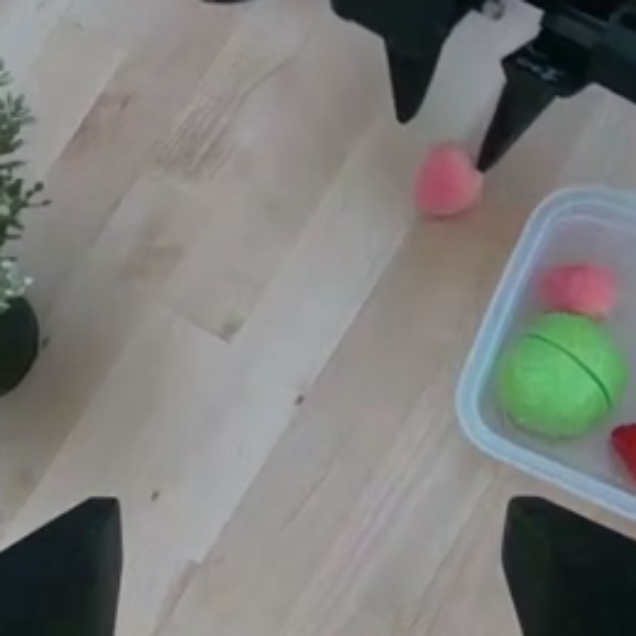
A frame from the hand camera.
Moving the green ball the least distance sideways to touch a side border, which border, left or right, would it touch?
right
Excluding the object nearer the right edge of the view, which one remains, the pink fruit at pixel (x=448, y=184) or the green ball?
the pink fruit
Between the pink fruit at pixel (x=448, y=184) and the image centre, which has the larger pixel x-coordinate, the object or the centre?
the object
